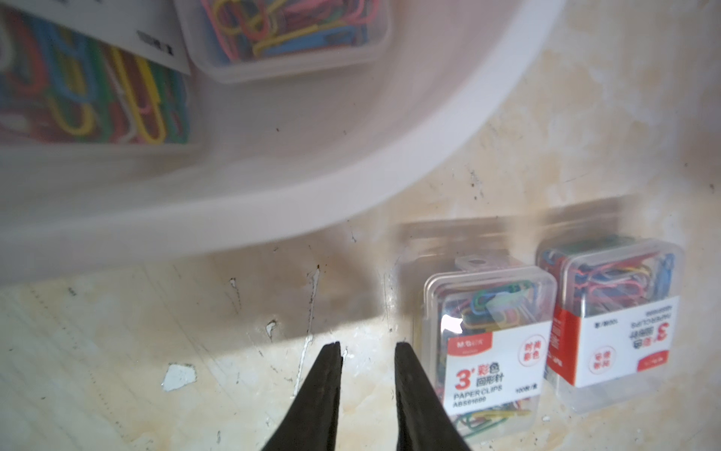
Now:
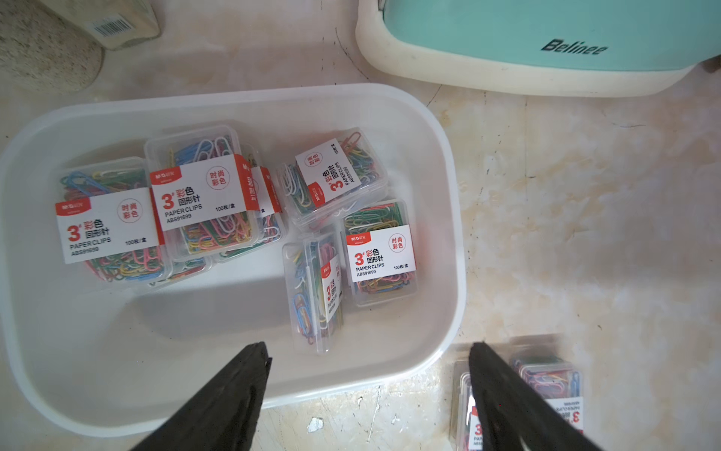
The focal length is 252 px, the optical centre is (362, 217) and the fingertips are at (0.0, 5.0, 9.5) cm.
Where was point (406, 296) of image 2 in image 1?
[349, 64]
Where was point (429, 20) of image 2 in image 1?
out of view
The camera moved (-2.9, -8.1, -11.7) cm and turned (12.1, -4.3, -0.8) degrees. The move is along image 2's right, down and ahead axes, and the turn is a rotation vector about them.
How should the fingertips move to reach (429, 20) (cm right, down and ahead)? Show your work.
Match in image 1: out of view, so can't triangulate
Depth ~ 15.1 cm
Right of the camera ~ 4.0 cm
Down from the camera ~ -11.1 cm
Offset = (right, down, depth) - fingertips = (4.0, -11.1, 15.1) - (0.0, 5.0, 9.5) = (4.0, -16.1, 5.6) cm
Would closing now pinch that exact spot? no
